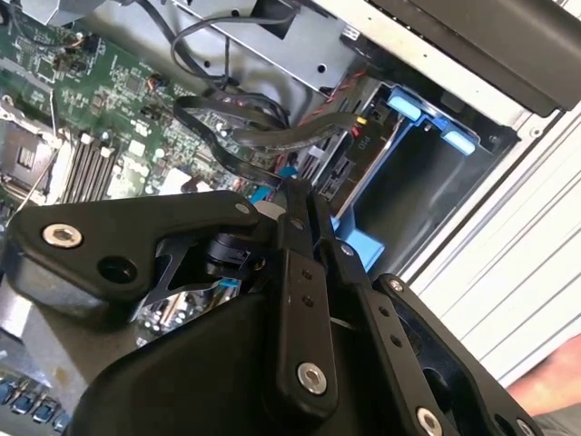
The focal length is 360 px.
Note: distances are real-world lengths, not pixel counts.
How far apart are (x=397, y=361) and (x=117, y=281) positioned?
60mm

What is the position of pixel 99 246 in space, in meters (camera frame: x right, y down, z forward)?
(-0.038, 0.006, 0.072)

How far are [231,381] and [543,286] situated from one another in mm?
412

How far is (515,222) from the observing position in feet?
1.13

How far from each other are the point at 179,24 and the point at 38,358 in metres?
0.31

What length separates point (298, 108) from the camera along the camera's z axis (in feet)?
1.06

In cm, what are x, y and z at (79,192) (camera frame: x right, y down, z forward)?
(-21.4, -2.5, 36.5)

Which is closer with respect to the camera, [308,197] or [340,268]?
[340,268]

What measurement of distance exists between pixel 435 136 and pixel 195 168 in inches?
8.40

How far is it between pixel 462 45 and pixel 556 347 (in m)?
0.41

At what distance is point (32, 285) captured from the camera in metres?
0.07

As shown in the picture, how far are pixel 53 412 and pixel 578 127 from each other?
540 mm

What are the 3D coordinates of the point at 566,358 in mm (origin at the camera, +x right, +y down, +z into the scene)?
(353, 181, 453)

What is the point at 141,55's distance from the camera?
320 mm

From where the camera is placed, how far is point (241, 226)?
0.346 ft

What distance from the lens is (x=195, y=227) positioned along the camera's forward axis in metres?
0.09

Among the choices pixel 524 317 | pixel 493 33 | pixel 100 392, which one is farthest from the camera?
pixel 524 317

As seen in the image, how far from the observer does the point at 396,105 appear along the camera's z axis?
17.1 cm

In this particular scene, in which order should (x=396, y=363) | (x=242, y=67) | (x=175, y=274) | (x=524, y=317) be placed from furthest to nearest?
(x=524, y=317) → (x=242, y=67) → (x=175, y=274) → (x=396, y=363)

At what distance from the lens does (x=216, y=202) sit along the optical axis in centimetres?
10.7

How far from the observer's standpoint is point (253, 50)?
0.22 metres

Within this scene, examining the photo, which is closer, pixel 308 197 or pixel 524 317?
pixel 308 197

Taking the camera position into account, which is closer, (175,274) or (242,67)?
(175,274)
